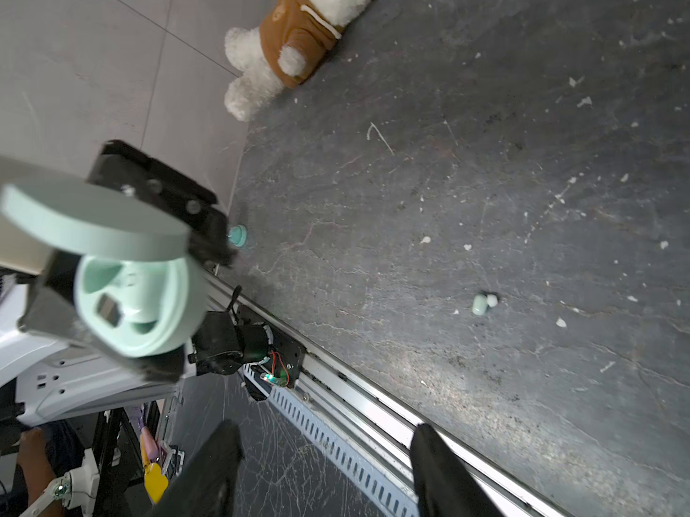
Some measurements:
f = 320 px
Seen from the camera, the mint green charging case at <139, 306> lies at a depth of four inches.
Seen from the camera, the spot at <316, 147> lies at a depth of twenty-two inches.
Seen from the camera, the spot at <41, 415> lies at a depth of fifteen inches.
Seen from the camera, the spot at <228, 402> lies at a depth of twenty-five inches.
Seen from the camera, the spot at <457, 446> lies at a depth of fourteen inches.
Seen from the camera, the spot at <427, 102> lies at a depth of seventeen inches.
